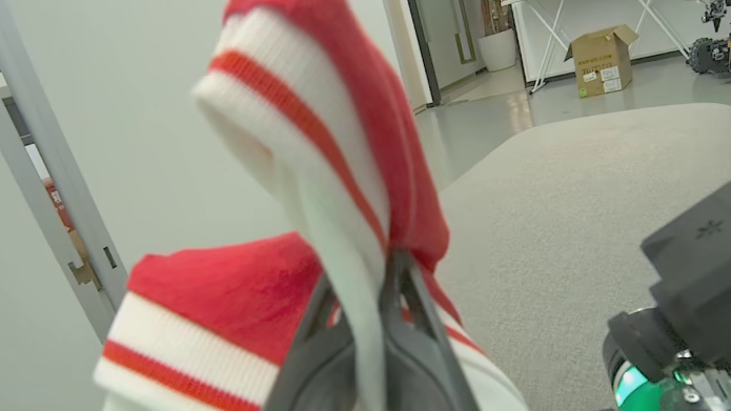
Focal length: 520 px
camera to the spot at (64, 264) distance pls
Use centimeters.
71.6 cm

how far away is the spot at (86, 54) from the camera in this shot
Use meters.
0.766 m

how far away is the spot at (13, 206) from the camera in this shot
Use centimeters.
67.1 cm

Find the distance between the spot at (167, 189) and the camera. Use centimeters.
85.4 cm

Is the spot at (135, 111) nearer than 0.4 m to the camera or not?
No

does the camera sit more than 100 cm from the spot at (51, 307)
No

